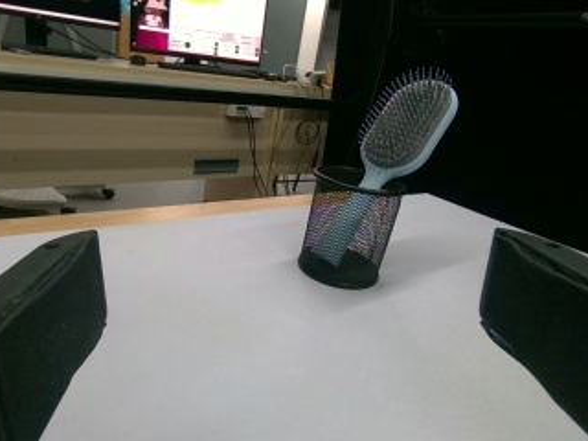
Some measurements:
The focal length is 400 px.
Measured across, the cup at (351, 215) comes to eight centimetres.
